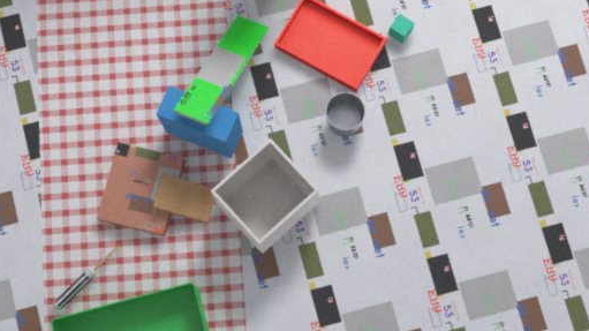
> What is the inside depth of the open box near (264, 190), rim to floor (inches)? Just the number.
3.0
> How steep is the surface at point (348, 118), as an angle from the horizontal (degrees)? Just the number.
0
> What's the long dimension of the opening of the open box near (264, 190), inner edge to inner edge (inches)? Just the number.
3.5
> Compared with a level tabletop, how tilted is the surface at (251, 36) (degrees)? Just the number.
29
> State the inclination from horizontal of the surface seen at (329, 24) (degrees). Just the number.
0
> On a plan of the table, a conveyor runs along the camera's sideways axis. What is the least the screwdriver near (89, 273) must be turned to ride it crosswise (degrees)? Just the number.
46
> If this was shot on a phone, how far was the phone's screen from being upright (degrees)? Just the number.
76
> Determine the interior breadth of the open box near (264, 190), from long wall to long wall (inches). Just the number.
3.1
